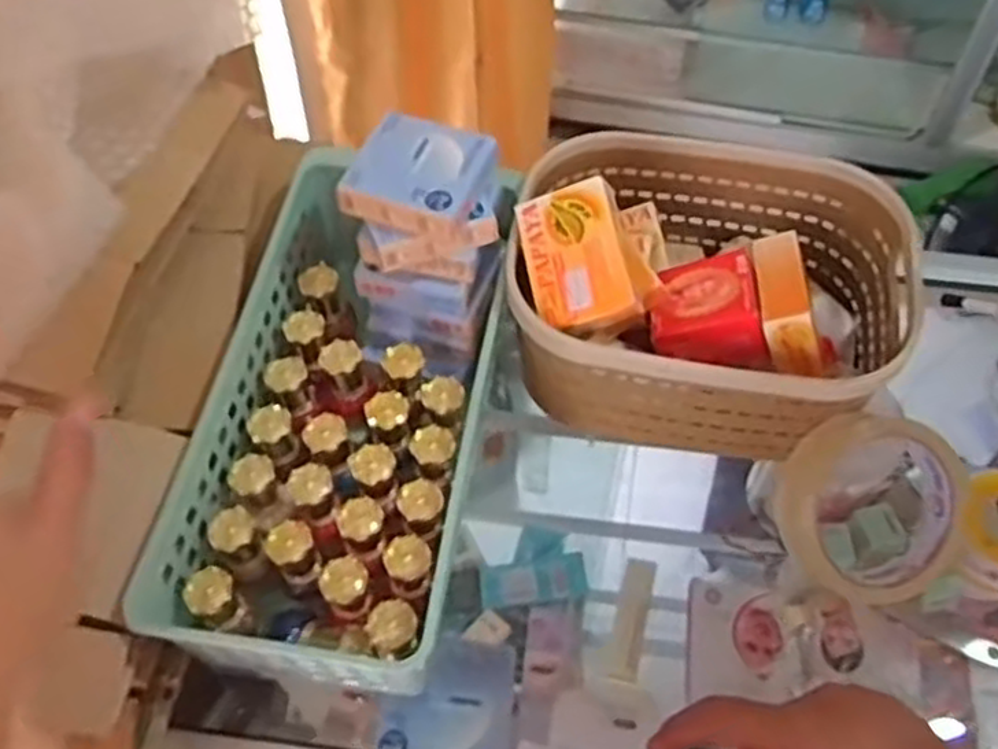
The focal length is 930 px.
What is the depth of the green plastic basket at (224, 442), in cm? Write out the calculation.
Endpoints: (348, 150), (148, 635)
True size ≈ 28.2 cm
Apparent size = sqrt((348 - 148)^2 + (635 - 150)^2) = 525 px
Depth = focal length * true size / apparent size = 930 * 28.2 / 525 = 50.0 cm
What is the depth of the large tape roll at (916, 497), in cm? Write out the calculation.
Endpoints: (769, 497), (967, 497)
True size ≈ 10.6 cm
Apparent size = 967 - 769 = 198 px
Depth = focal length * true size / apparent size = 930 * 10.6 / 198 = 49.8 cm
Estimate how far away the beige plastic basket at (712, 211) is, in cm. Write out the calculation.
Endpoints: (507, 294), (923, 294)
True size ≈ 24.2 cm
Apparent size = 923 - 507 = 416 px
Depth = focal length * true size / apparent size = 930 * 24.2 / 416 = 54.1 cm
